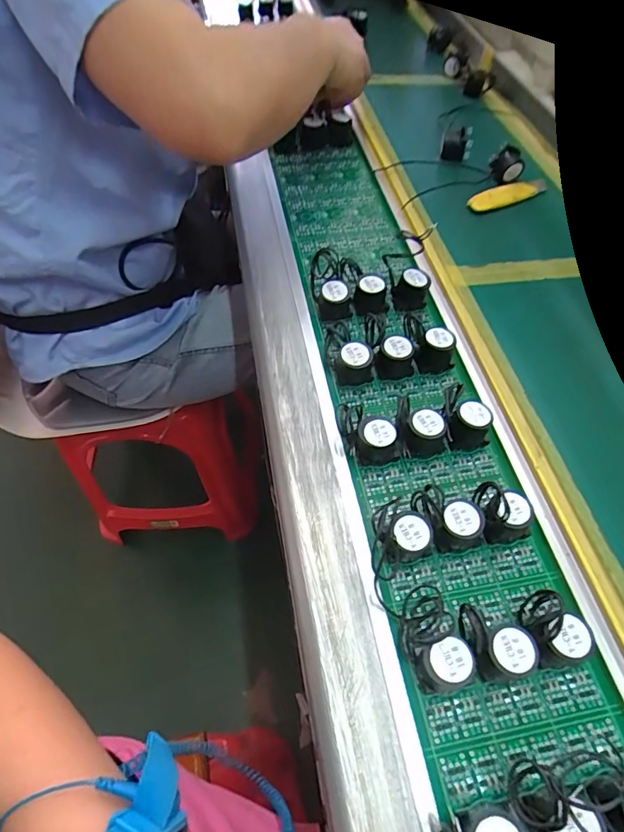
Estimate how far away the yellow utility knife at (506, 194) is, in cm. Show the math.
Edge pixels: (466, 206), (545, 183)
True size parallel to the image plane ~ 8.1 cm
Apparent size = sqrt((545 - 466)**2 + (206 - 183)**2) = 82 px
Focal length ~ 480 px
Distance from the camera = focal length * true size / apparent size = 480 * 8.1 / 82 = 47.4 cm
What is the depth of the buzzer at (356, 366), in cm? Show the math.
Edge pixels: (353, 341), (353, 386)
True size parallel to the image plane ~ 3.3 cm
Apparent size = 386 - 341 = 45 px
Distance from the camera = focal length * true size / apparent size = 480 * 3.3 / 45 = 35.2 cm
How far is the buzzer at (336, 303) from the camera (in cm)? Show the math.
Edge pixels: (334, 279), (334, 321)
True size parallel to the image plane ~ 3.3 cm
Apparent size = 321 - 279 = 42 px
Distance from the camera = focal length * true size / apparent size = 480 * 3.3 / 42 = 37.7 cm
